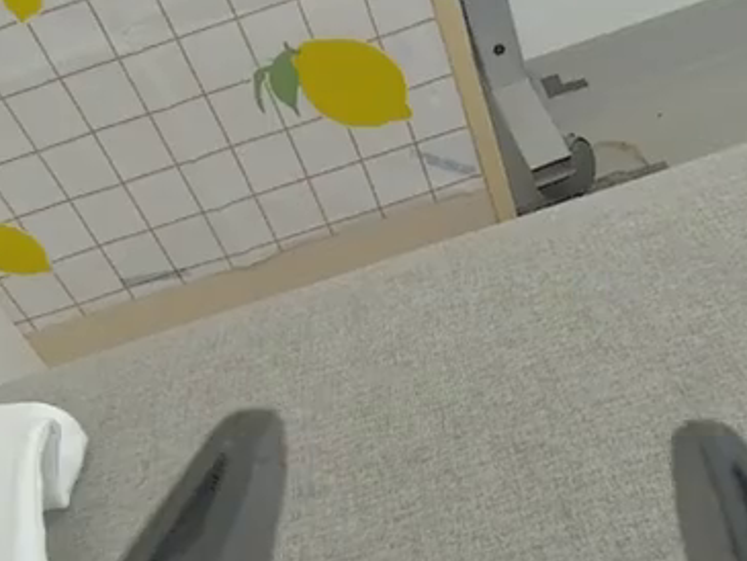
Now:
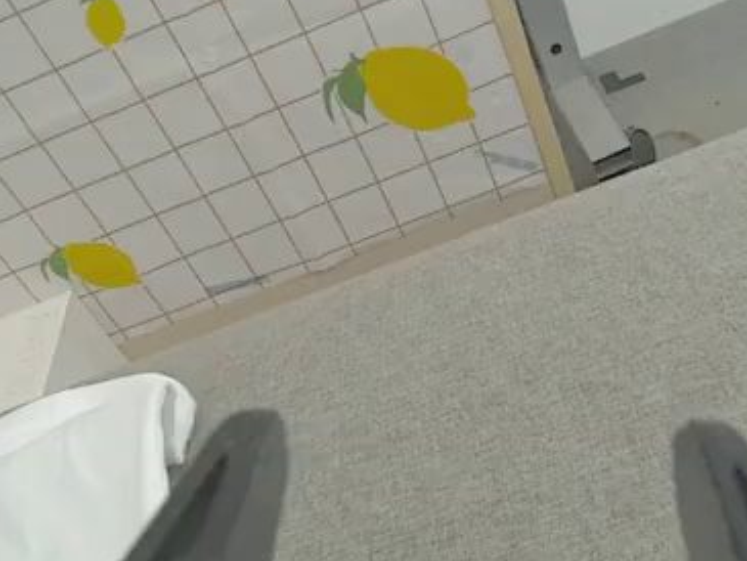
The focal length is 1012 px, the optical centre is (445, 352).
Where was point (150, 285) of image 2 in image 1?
[61, 274]
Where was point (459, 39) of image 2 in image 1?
[399, 35]
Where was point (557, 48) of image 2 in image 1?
[500, 48]
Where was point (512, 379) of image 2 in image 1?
[439, 432]
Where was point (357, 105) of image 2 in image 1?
[288, 96]
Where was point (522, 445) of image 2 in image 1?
[448, 510]
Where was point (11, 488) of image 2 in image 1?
out of view
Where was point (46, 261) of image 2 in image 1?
out of view
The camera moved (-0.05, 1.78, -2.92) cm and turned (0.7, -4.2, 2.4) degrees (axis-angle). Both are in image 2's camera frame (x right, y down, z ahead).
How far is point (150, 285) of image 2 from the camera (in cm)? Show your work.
Same point in image 1: (61, 274)
Lens distortion: small
With the camera's turn undone = (61, 274) rotated by (-0.7, 4.2, -2.4) degrees = (141, 302)
Parallax in y = 302 - 285 = 17 px
Pixels from centre = 302 - 352 = -50 px
Depth = (focal length × move down - pixels from centre × move ahead) / parallax = (1012 × 1.78 - (-50) × (-2.92)) / 17 = (1801.36 - 146) / 17 = 1655.36 / 17 = 97.4 cm
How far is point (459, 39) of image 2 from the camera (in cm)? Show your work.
Same point in image 1: (399, 35)
Lens distortion: small
With the camera's turn undone = (399, 35) rotated by (-0.7, 4.2, -2.4) degrees = (460, 50)
Parallax in y = 50 - 39 = 11 px
Pixels from centre = 50 - 352 = -302 px
Depth = (focal length × move down - pixels from centre × move ahead) / parallax = (1012 × 1.78 - (-302) × (-2.92)) / 11 = (1801.36 - 881.84) / 11 = 919.52 / 11 = 83.6 cm
